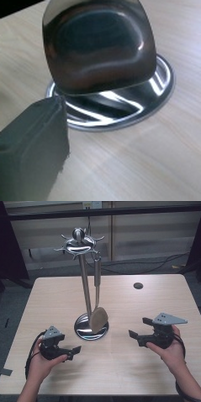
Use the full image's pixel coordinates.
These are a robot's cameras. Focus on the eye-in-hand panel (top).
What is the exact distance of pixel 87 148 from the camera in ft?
0.815

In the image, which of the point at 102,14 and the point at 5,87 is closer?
the point at 102,14

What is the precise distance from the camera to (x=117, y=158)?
0.232 m

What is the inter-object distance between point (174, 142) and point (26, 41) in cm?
30.1

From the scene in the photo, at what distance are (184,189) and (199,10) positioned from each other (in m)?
0.309

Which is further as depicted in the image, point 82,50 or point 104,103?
point 104,103

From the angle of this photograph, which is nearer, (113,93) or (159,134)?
(159,134)

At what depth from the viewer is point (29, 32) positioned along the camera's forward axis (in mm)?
460

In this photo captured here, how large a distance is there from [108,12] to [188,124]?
123mm

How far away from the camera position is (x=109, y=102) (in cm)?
27.8

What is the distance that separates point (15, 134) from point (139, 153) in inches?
6.61

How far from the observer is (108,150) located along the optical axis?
24.0 centimetres

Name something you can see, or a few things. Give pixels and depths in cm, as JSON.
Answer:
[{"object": "spatula blade", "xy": [97, 45], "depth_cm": 19.3}]

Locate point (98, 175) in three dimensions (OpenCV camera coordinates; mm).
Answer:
(-1, 61, 224)

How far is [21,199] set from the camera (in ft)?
0.234

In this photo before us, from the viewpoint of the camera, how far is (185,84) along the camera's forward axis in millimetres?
281

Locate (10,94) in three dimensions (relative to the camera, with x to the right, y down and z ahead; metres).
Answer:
(-0.103, -0.007, 0.337)

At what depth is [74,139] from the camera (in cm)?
26.0
